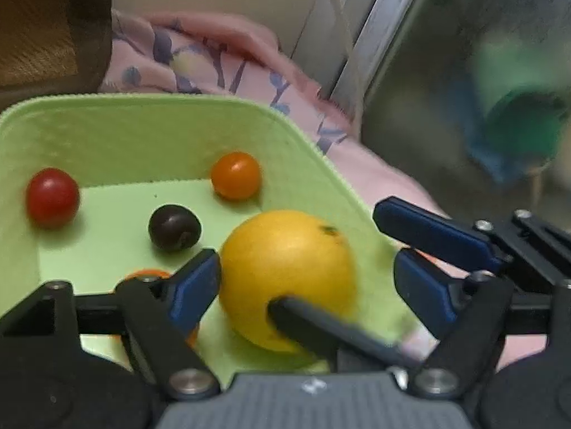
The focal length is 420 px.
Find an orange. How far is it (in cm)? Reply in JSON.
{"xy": [236, 177], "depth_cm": 24.6}
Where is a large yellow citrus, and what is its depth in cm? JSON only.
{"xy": [280, 253], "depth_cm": 14.1}
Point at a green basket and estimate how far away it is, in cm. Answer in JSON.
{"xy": [137, 155], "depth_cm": 23.1}
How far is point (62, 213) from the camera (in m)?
0.18
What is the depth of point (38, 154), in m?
0.19
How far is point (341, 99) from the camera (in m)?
0.54
